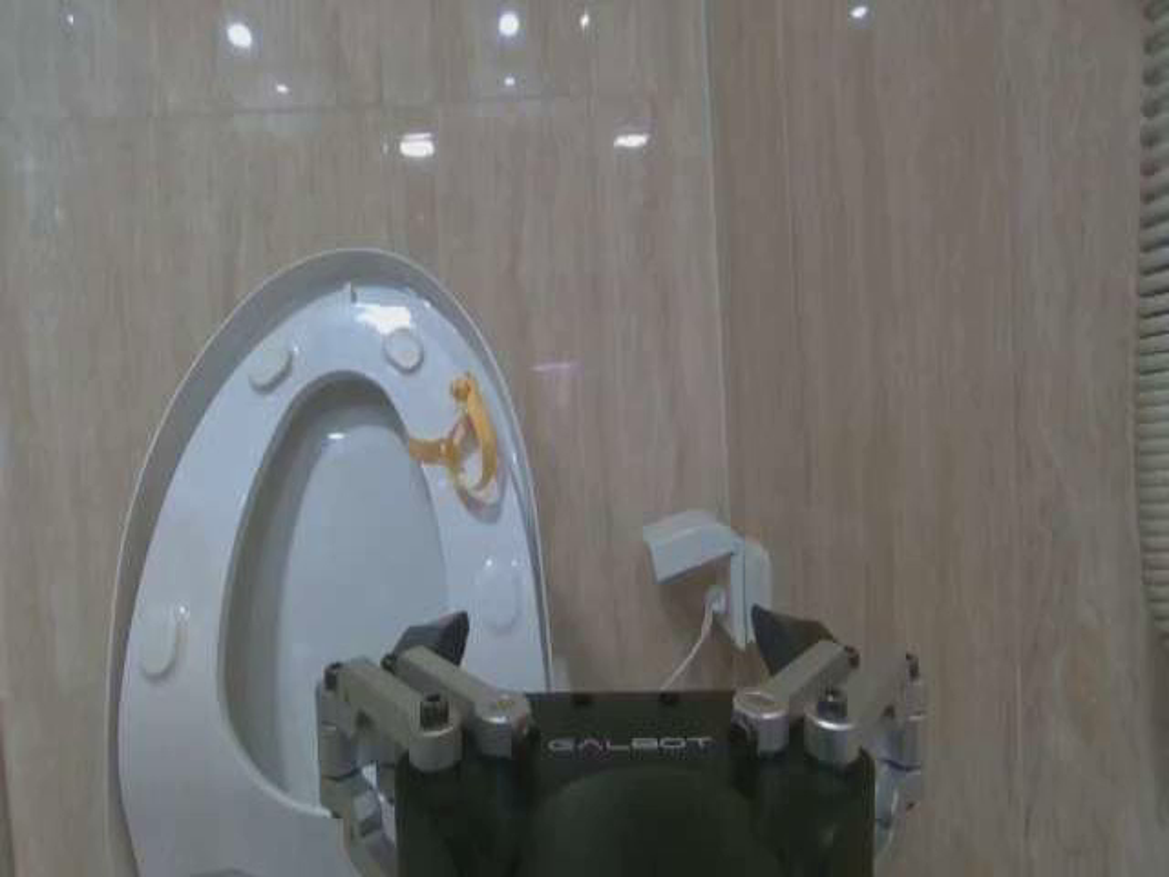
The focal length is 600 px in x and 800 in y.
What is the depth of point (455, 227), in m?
0.843
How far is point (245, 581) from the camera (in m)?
0.538
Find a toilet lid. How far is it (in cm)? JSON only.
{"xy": [298, 534], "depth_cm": 57.5}
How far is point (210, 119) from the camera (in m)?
0.805
